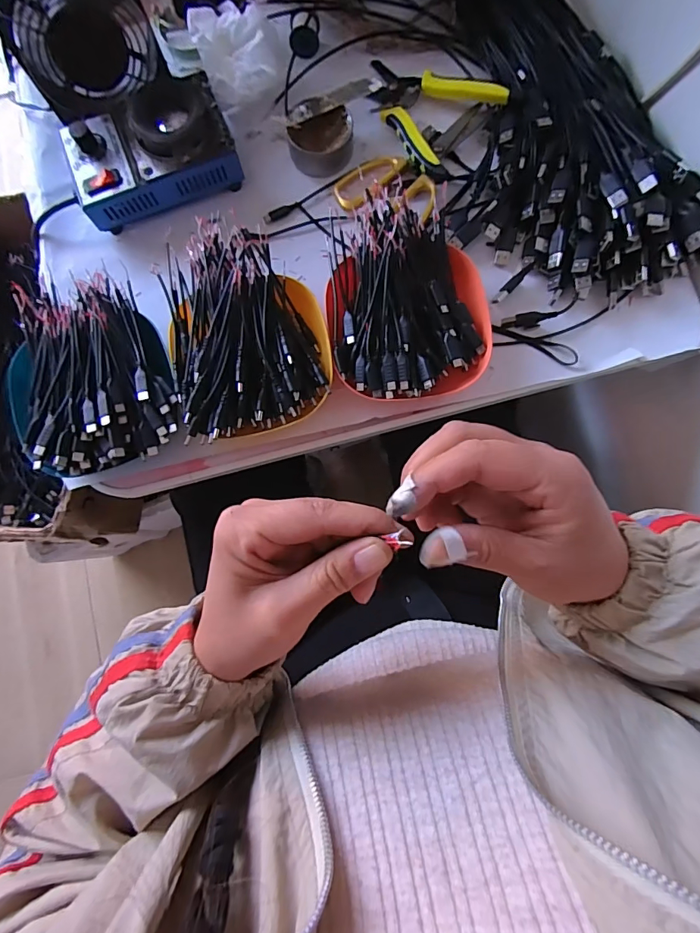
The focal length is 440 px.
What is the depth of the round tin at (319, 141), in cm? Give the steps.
Opposite edges: (320, 96), (319, 178)
Actual size across the view ~ 7.9 cm
Size in pixels = sqrt((320 - 319)**2 + (178 - 96)**2) = 82 px
Distance = focal length * actual size / size in pixels = 440 * 7.9 / 82 = 42.4 cm
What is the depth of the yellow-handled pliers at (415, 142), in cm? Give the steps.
Opposite edges: (371, 63), (509, 97)
Actual size across the view ~ 14.1 cm
Size in pixels = sqrt((509 - 371)**2 + (97 - 63)**2) = 142 px
Distance = focal length * actual size / size in pixels = 440 * 14.1 / 142 = 43.7 cm
